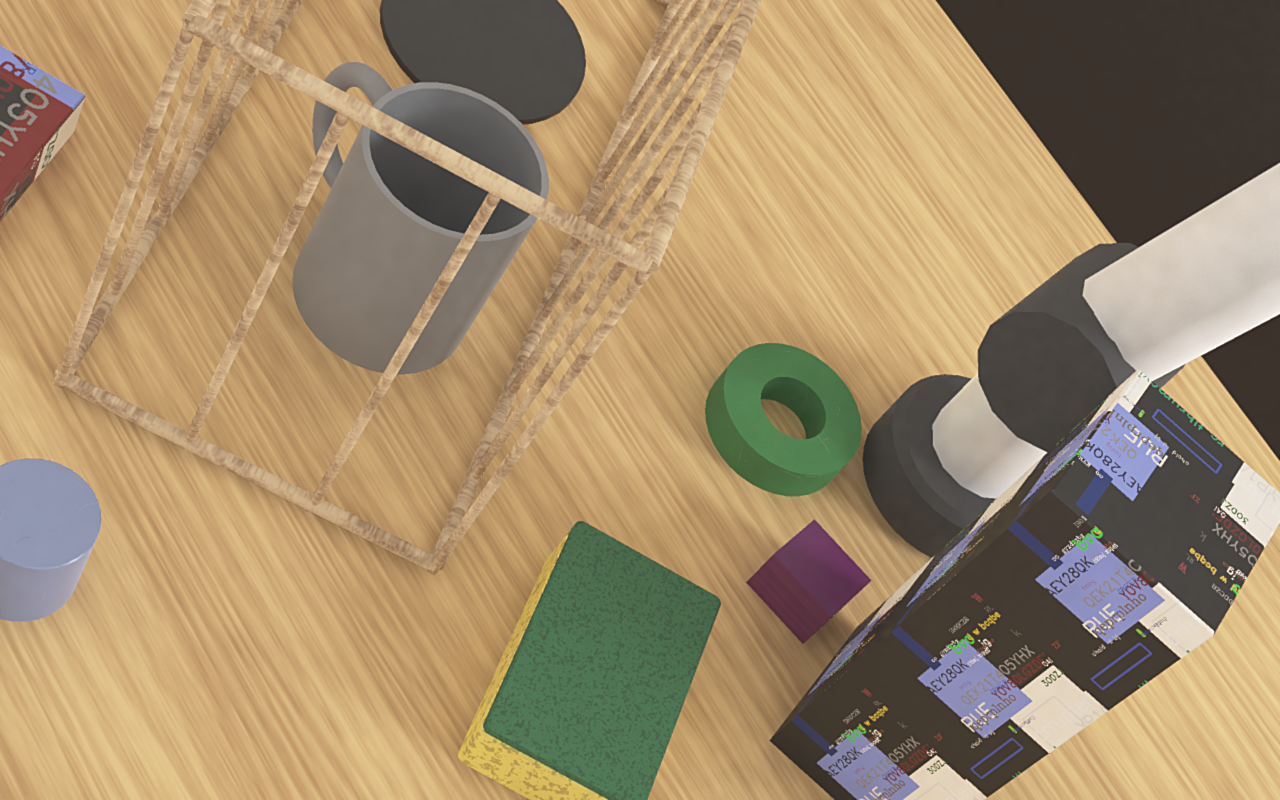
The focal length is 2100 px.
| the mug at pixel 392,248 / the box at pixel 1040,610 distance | 277 millimeters |
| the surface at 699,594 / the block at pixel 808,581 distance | 58 millimeters |
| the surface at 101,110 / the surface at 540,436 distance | 227 millimeters |
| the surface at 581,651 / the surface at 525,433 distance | 97 millimeters |
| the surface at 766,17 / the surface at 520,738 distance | 466 millimeters |
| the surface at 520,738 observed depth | 756 millimeters |
